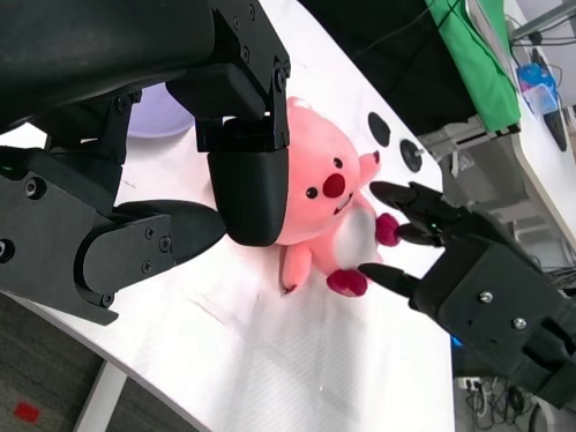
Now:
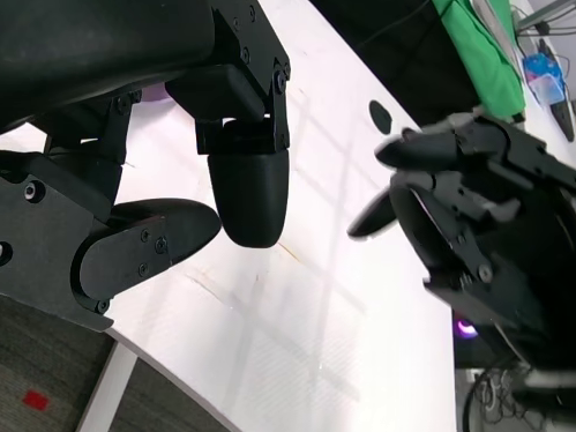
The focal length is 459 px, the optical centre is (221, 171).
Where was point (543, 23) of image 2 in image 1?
[536, 33]
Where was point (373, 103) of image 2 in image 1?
[371, 115]
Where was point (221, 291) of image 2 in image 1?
[221, 313]
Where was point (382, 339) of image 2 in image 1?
[382, 356]
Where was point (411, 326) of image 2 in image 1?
[410, 342]
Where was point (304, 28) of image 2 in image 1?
[303, 39]
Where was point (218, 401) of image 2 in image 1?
[219, 428]
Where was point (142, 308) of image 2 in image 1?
[142, 334]
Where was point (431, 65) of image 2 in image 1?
[427, 75]
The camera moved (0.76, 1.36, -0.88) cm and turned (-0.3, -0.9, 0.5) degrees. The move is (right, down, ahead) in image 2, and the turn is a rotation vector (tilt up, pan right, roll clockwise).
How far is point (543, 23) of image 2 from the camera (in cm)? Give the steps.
Same point in image 1: (536, 33)
Lens distortion: small
Without the rotation = (536, 33) rotated by (0.3, 0.9, -0.5) degrees = (546, 26)
Parallax in x = 546 - 543 = 3 px, too small to triangulate
Estimated depth ~ 145.3 cm
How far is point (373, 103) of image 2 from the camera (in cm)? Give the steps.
Same point in image 1: (371, 115)
Lens distortion: small
Without the rotation = (371, 115) rotated by (0.3, 0.9, -0.5) degrees = (379, 111)
Parallax in y = 111 - 103 = 8 px, too small to triangulate
Estimated depth ~ 72.2 cm
